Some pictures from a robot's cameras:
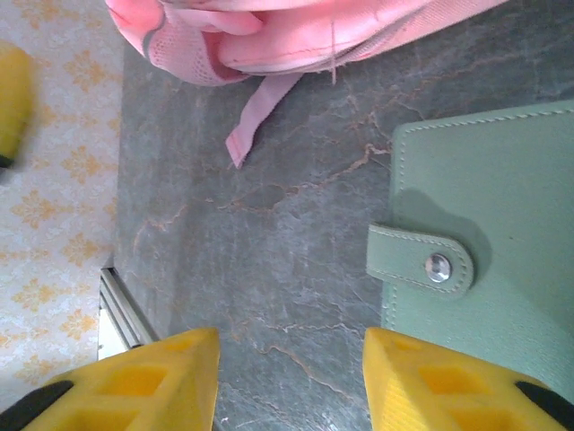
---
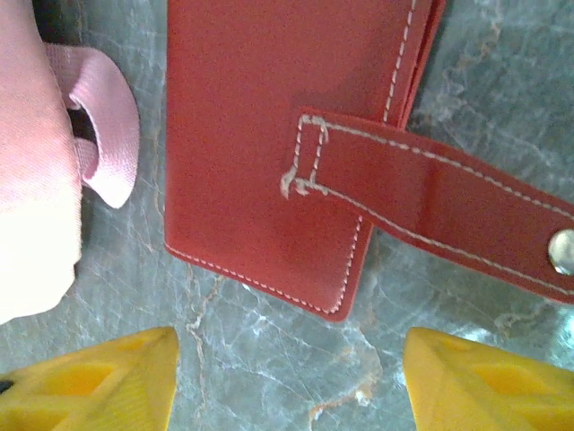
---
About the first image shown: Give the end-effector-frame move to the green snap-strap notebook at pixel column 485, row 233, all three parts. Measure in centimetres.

Head 7.1 cm to the right, 1.0 cm up and 4.3 cm forward.

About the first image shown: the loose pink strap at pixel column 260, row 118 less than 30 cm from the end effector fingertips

Yes.

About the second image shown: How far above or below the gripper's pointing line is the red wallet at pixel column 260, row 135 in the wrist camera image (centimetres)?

4.9 cm up.

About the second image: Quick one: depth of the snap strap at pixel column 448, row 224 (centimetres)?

Roughly 7.5 cm from the viewpoint.

